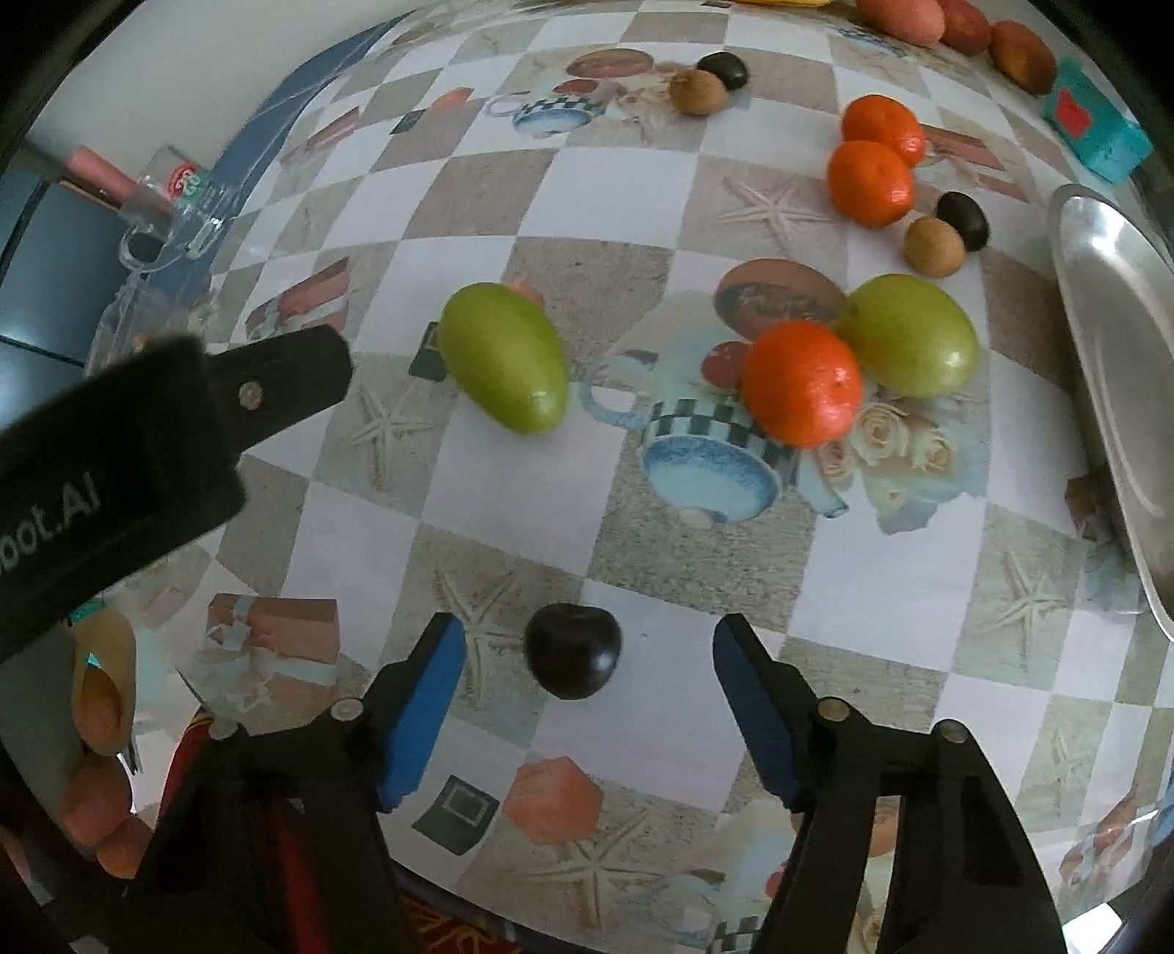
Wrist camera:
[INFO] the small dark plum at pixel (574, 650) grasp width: 2.8 cm
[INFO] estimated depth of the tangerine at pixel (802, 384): 10.7 cm
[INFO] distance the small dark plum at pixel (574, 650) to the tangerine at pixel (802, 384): 9.5 cm
